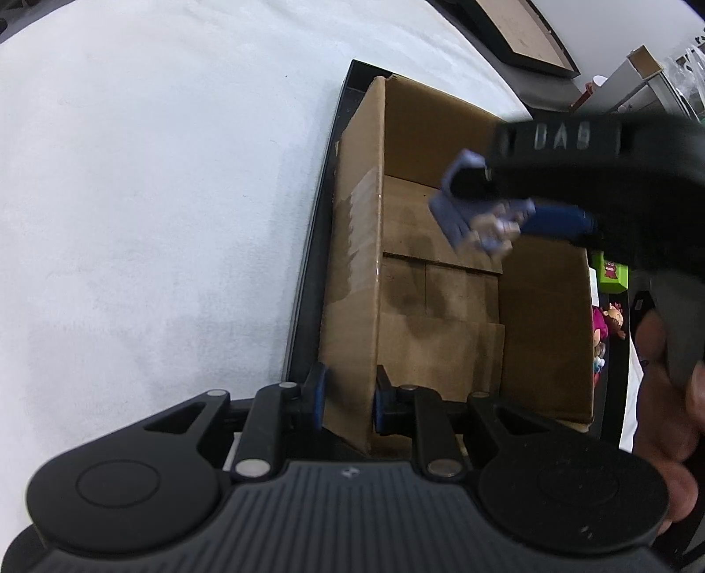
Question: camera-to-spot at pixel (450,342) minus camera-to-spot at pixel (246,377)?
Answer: Approx. 36 millimetres

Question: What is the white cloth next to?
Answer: The white cloth is next to a black tray holding an open box.

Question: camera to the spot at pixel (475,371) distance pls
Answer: Approx. 225 millimetres

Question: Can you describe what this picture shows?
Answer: A black gripper is at the edge of an open, empty-looking cardboard box beside a white cloth, while a hand at the right holds another black device with a small purple object at its tip.

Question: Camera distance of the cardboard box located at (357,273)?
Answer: Approx. 143 millimetres

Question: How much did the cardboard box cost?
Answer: The photo can't show what the cardboard box cost, so I can't tell.

